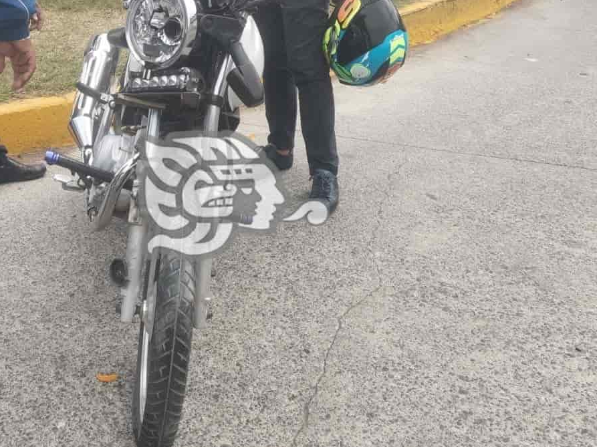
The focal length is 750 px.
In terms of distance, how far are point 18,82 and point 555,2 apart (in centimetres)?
627

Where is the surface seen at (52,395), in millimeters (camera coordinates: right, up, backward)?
(-704, -493, -2119)

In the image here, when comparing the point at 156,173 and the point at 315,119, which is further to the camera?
the point at 315,119

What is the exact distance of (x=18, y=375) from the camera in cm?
219

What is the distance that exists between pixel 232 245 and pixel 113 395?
2.93 ft

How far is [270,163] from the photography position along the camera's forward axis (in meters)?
3.45

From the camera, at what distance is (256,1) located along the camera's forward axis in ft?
6.68

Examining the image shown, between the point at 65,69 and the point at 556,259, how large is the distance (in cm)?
286

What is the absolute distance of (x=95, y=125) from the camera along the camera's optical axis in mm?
2550

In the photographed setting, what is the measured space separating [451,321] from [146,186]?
1.15m

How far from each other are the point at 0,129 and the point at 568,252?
268 cm

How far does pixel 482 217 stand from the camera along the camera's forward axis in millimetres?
3225

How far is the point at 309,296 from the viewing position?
2644mm

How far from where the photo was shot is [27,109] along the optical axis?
3686mm

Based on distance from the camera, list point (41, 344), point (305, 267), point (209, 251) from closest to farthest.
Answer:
1. point (209, 251)
2. point (41, 344)
3. point (305, 267)

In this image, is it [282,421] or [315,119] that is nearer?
[282,421]

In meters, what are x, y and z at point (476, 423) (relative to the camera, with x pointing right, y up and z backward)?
(0.48, -0.54, -2.10)

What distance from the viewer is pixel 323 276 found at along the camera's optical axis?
9.09 feet

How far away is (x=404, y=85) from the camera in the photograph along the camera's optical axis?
193 inches

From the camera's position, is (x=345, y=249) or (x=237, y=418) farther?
(x=345, y=249)

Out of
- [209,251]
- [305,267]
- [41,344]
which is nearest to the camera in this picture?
[209,251]

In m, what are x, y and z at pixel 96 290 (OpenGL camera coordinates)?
(-0.72, -0.24, -2.62)

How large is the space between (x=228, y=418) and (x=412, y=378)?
56cm
